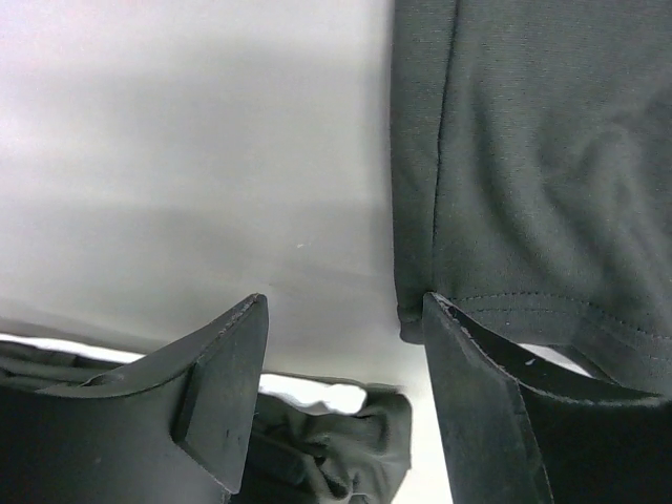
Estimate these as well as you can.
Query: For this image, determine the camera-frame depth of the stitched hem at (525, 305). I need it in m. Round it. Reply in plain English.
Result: The estimated depth of the stitched hem at (525, 305) from the camera is 0.15 meters.
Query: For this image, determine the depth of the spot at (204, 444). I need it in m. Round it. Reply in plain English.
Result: The estimated depth of the spot at (204, 444) from the camera is 0.09 meters.
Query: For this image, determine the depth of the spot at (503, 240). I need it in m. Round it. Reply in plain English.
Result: The estimated depth of the spot at (503, 240) from the camera is 0.13 meters.
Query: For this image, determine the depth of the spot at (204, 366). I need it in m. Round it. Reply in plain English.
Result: The estimated depth of the spot at (204, 366) from the camera is 0.09 meters.
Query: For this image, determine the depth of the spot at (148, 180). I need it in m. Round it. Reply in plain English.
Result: The estimated depth of the spot at (148, 180) from the camera is 0.13 meters.
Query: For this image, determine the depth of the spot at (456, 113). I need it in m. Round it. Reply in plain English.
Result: The estimated depth of the spot at (456, 113) from the camera is 0.11 meters.
